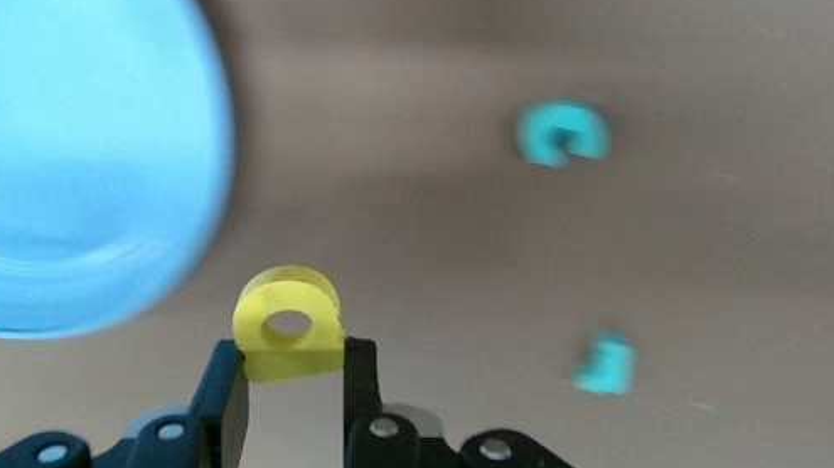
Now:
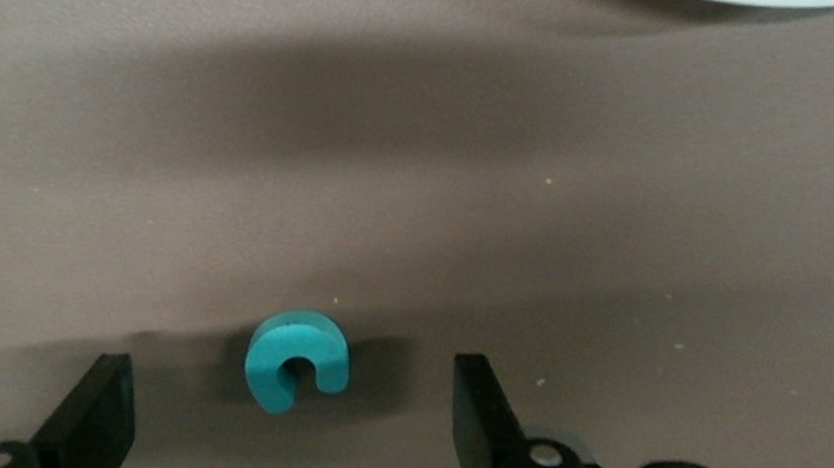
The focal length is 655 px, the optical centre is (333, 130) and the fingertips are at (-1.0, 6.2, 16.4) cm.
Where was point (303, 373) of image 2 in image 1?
[571, 139]
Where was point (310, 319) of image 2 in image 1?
[578, 105]
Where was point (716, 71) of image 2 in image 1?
out of view
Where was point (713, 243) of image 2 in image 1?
out of view
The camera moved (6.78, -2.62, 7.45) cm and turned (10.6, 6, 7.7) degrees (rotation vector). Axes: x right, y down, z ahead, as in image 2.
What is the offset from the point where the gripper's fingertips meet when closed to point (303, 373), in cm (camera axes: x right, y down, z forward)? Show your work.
Same point in image 1: (571, 139)
Lens distortion: small
Without the rotation = (571, 139) rotated by (-10.6, -6, -7.7) degrees = (506, 232)
Shift in x = 506 - 303 = 203 px
Pixels from centre = 506 - 333 = 173 px
Depth = (focal length × move right - pixels from centre × move ahead) / shift = (655 × 6.78 - 173 × 7.45) / 203 = (4440.9 - 1288.85) / 203 = 3152.05 / 203 = 15.5 cm
Right of the camera = (x - centre x) × depth / focal length = (303 - 333) × 15.5 / 655 = -0.7 cm
Down from the camera = (y - centre y) × depth / focal length = (373 - 130) × 15.5 / 655 = 5.8 cm
From the fingertips = (right, down, depth) - fingertips = (-0.7, 5.8, 15.5) - (-1.0, 6.2, 16.4) = (0.3, -0.4, -0.9) cm
Would the fingertips close on that exact spot? yes
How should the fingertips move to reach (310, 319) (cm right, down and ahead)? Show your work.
Same point in image 1: (578, 105)
Lens distortion: small
Without the rotation = (578, 105) rotated by (-10.6, -6, -7.7) degrees = (506, 198)
Shift in x = 506 - 310 = 196 px
Pixels from centre = 506 - 333 = 173 px
Depth = (focal length × move right - pixels from centre × move ahead) / shift = (655 × 6.78 - 173 × 7.45) / 196 = (4440.9 - 1288.85) / 196 = 3152.05 / 196 = 16.1 cm
Right of the camera = (x - centre x) × depth / focal length = (310 - 333) × 16.1 / 655 = -0.6 cm
Down from the camera = (y - centre y) × depth / focal length = (319 - 130) × 16.1 / 655 = 4.6 cm
From the fingertips = (right, down, depth) - fingertips = (-0.6, 4.6, 16.1) - (-1.0, 6.2, 16.4) = (0.4, -1.6, -0.3) cm
Would the fingertips close on that exact spot? maybe
